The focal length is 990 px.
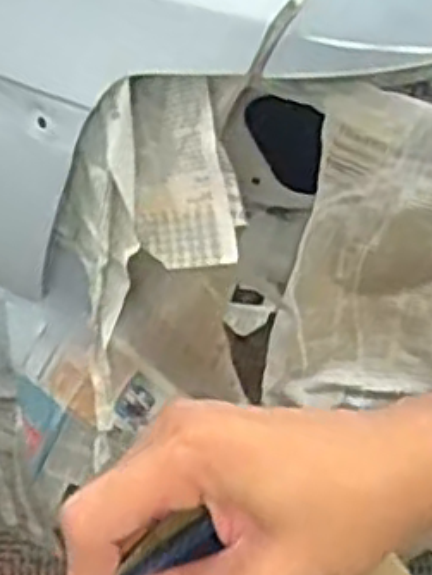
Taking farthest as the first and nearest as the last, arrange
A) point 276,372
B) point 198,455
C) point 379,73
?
point 276,372, point 379,73, point 198,455

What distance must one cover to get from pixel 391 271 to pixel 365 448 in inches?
15.88

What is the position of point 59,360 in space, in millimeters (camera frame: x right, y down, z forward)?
(-150, 70, 940)

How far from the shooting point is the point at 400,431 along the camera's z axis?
357 mm

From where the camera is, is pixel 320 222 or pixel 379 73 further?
pixel 320 222

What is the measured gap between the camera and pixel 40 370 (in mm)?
960

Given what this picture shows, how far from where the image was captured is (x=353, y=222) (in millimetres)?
712

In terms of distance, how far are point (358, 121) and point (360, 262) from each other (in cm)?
12.3

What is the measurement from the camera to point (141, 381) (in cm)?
89.6

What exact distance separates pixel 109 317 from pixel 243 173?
159 millimetres

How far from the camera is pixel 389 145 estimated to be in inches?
26.00

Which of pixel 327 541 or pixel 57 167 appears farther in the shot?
pixel 57 167

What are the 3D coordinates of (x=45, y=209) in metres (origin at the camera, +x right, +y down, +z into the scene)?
(-0.131, -0.061, 0.752)

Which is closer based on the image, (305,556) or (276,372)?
(305,556)

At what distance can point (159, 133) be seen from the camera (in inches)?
26.46

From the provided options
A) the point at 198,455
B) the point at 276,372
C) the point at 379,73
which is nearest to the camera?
the point at 198,455

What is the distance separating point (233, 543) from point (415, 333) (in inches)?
18.28

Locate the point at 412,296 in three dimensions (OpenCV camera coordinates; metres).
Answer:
(0.147, 0.006, 0.774)

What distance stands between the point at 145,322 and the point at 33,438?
23.3cm

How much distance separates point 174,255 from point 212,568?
14.42 inches

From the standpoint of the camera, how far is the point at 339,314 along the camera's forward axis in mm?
783

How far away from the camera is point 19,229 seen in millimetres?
800

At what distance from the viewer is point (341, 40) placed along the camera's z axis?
603mm
